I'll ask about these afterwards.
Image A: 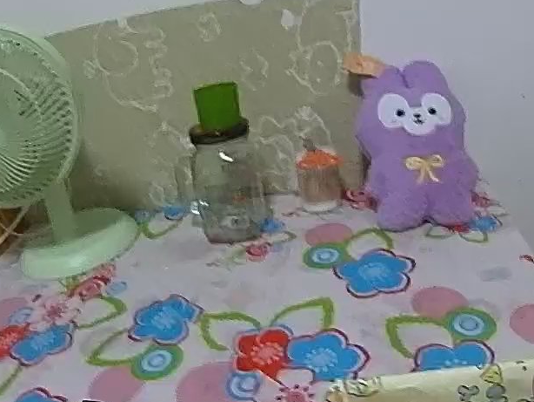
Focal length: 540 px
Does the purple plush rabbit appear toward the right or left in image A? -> Right.
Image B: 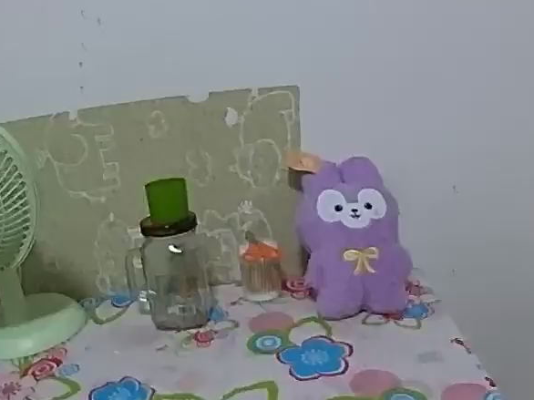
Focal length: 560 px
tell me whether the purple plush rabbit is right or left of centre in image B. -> Right.
